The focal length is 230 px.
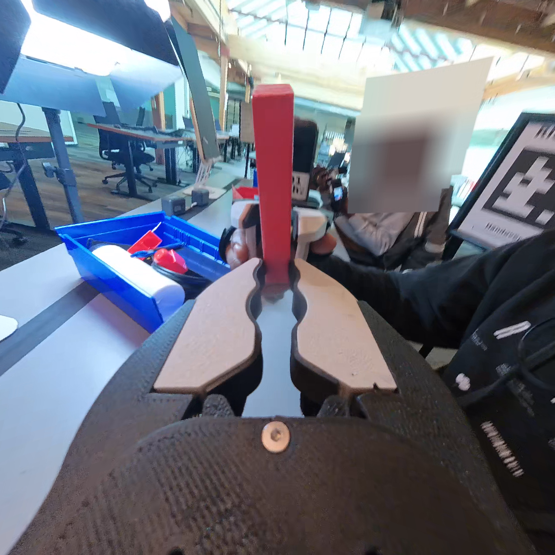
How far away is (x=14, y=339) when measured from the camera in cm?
32.9

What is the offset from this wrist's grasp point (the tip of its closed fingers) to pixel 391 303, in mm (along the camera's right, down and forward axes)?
(194, 54, 252)

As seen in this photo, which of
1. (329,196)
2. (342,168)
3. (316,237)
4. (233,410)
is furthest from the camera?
(342,168)

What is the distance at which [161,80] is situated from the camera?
1.432ft

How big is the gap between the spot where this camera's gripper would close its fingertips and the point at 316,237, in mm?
40

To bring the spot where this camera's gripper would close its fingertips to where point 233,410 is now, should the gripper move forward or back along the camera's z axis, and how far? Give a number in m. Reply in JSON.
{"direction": "forward", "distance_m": 0.142}

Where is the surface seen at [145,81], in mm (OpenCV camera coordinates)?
(-261, -387, 461)

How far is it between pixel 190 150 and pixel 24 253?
392.5cm

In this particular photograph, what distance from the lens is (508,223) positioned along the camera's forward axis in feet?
1.920

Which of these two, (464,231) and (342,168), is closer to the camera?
(464,231)

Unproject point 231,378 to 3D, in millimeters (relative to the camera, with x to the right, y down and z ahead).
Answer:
(-13, 29, 66)

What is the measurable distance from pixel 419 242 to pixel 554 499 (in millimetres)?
989

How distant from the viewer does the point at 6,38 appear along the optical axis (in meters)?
0.305

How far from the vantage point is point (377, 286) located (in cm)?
39.1

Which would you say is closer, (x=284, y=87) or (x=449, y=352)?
(x=284, y=87)

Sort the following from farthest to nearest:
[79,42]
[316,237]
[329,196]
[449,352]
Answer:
[449,352] > [329,196] > [79,42] > [316,237]

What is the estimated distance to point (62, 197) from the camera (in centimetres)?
261.5

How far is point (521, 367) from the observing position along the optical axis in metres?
0.269

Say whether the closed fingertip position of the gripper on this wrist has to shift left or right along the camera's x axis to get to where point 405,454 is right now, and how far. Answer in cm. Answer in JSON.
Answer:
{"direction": "right", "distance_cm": 2.6}

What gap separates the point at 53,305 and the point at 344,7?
18.135 feet

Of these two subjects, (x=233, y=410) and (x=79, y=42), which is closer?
(x=233, y=410)

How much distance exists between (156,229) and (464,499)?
64.1 centimetres

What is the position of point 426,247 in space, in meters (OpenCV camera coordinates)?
(0.648, -0.129, 1.013)

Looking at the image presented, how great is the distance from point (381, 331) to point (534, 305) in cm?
35.1

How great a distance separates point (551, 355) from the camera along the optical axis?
0.829 ft

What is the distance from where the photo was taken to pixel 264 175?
94 millimetres

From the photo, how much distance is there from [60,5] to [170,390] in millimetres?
454
